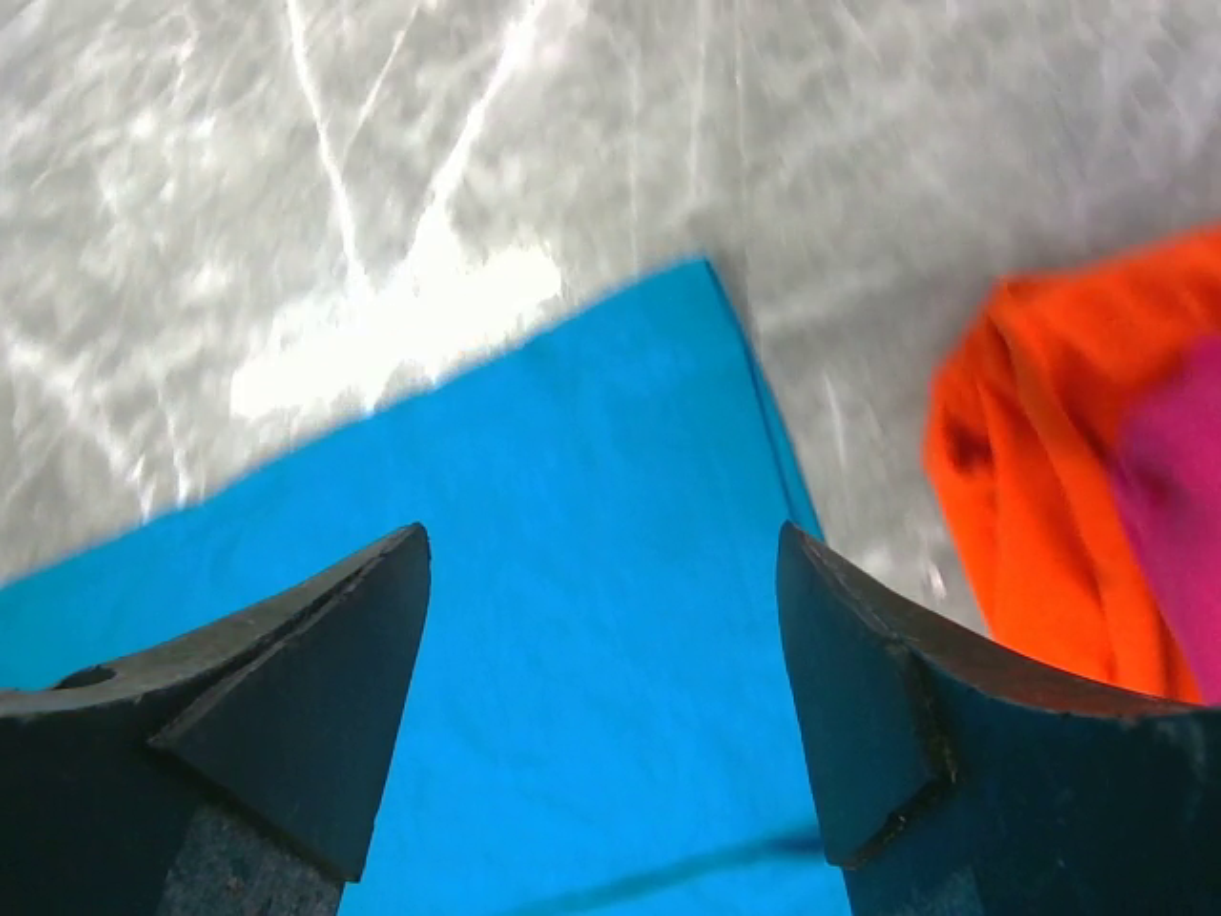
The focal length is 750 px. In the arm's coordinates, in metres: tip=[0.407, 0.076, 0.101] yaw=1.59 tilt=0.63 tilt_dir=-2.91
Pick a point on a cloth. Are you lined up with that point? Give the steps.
Cloth: at (600, 749)
Spot straight below the gripper: (656, 444)
Error right in the picture ~ -0.020 m
Error up in the picture ~ -0.113 m
Picture right, in the arm's axes = (cos(yaw), sin(yaw)) = (cos(1.59), sin(1.59)) = (-0.019, 1.000)
Picture up, in the arm's axes = (-sin(yaw), cos(yaw)) = (-1.000, -0.019)
Move = error right * picture right + error up * picture up = -0.020 * (-0.019, 1.000) + (-0.113) * (-1.000, -0.019) = (0.113, -0.018) m
Target = tip + move = (0.407, 0.076) + (0.113, -0.018) = (0.520, 0.058) m
Length of the move = sqrt(0.113**2 + (-0.018)**2) = 0.114 m
Lined up (within 0.02 m)? 0.114 >= 0.02, so no
